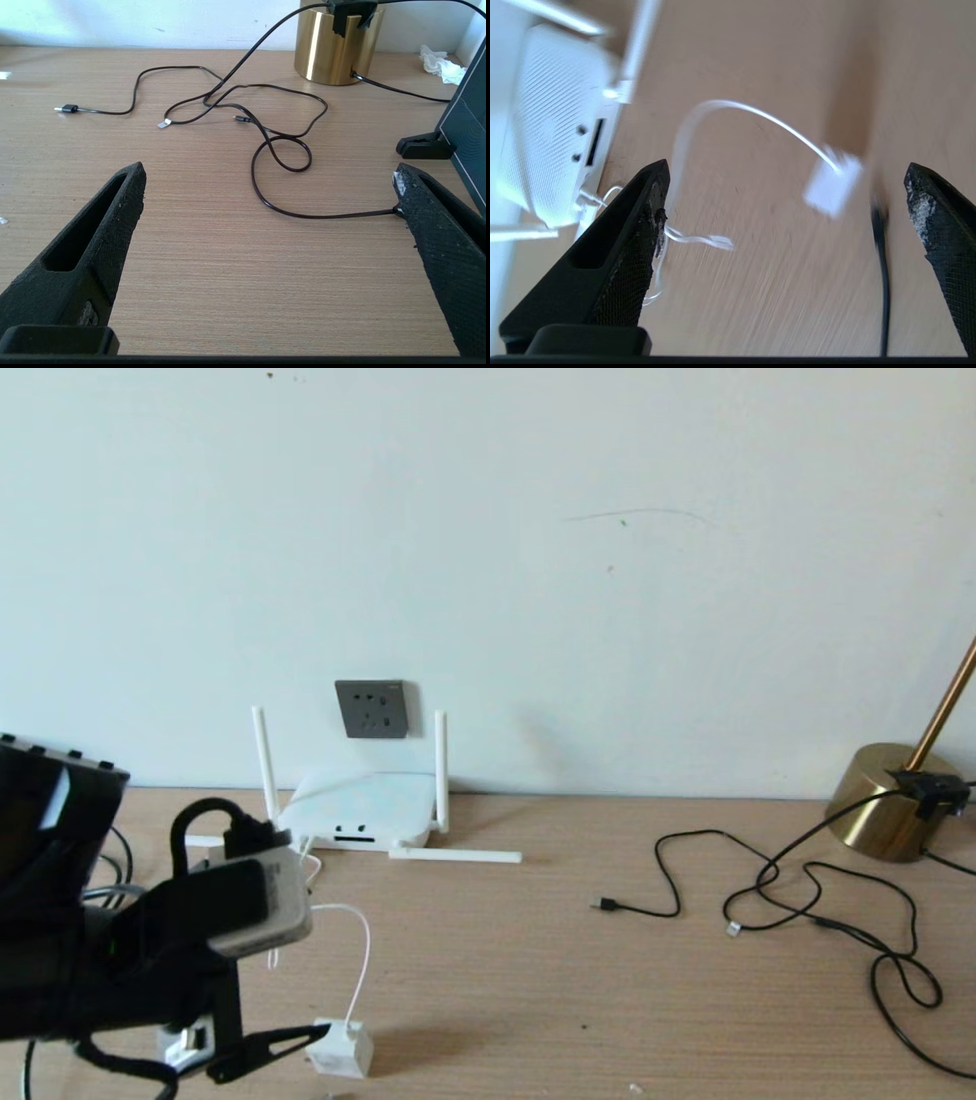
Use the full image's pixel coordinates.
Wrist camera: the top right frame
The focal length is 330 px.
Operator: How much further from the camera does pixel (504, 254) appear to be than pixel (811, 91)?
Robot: 6.4 in
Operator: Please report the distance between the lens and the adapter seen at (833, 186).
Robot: 11.3 in
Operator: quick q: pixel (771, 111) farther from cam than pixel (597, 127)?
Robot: no
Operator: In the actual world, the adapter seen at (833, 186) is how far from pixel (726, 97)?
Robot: 5.4 in
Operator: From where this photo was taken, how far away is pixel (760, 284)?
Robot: 12.6 in
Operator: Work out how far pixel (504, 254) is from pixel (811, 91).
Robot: 17.6 in
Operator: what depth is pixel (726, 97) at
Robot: 13.1 in
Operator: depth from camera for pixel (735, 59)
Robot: 12.9 in
